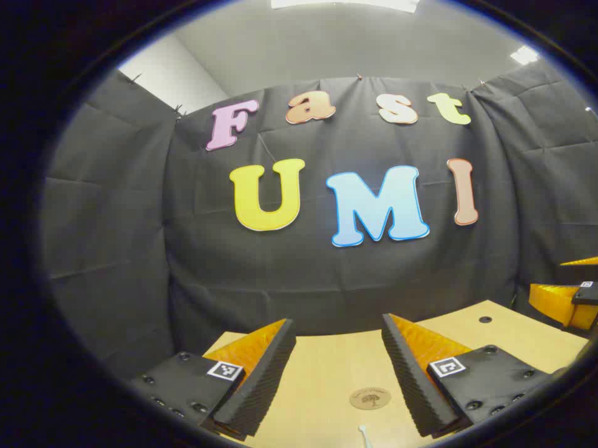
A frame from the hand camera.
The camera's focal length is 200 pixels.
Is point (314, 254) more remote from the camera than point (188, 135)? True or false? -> false
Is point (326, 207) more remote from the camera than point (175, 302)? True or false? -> false
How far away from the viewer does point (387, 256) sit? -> around 0.582 m
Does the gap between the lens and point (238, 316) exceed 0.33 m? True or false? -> true
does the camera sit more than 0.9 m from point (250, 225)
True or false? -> false
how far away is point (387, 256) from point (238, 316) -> around 0.603 m
